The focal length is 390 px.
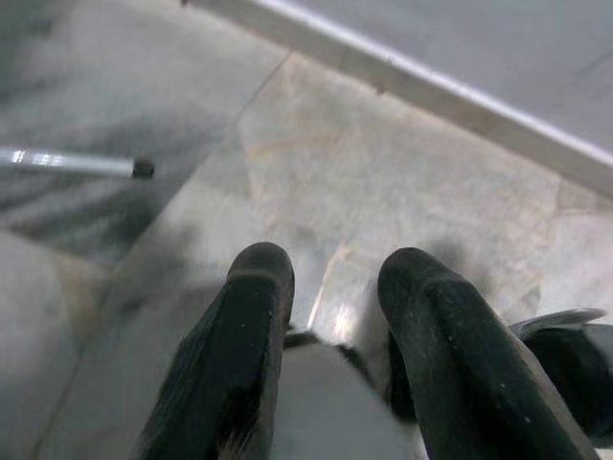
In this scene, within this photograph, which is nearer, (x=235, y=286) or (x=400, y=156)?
(x=235, y=286)

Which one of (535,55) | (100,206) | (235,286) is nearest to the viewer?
(235,286)

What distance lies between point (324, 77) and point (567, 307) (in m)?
0.599

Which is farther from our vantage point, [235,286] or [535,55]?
[535,55]

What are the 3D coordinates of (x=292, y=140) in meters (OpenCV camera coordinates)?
(-0.032, -0.162, 0.677)

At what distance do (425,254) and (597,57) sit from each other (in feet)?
1.855

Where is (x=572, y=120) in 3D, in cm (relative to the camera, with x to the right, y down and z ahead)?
(40.8, -17.7, 60.2)

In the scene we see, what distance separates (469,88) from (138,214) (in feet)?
1.892

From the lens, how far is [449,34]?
542 mm

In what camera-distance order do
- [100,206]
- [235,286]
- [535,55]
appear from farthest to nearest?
[100,206], [535,55], [235,286]

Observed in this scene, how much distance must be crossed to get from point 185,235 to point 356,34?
1.394ft

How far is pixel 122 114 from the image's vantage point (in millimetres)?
654

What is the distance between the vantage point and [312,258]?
653 mm

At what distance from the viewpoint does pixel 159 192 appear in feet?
2.108

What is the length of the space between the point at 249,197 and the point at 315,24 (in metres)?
0.300

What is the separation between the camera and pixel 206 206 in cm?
64.7

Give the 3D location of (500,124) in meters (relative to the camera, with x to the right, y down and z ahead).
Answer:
(0.324, -0.187, 0.661)

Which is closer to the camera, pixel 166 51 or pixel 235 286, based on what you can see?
pixel 235 286

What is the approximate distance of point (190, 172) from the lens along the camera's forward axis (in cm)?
65.2

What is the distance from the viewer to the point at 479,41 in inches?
21.05

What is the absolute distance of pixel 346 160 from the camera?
2.237ft

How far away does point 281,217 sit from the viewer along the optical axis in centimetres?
65.7

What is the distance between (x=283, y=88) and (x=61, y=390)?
0.606 m
